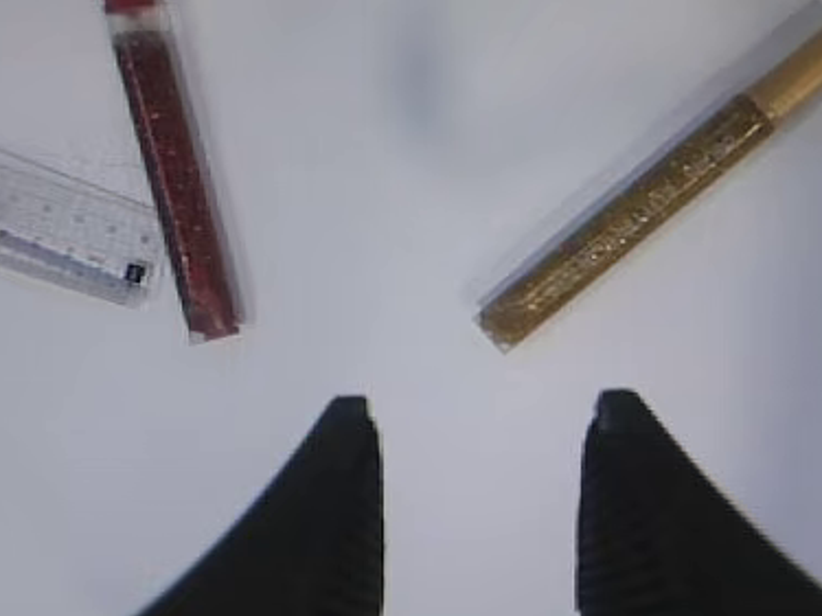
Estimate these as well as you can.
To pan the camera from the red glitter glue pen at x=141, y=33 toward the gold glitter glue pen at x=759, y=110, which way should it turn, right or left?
right
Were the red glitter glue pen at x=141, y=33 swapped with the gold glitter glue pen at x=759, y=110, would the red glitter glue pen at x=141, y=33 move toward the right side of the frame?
yes
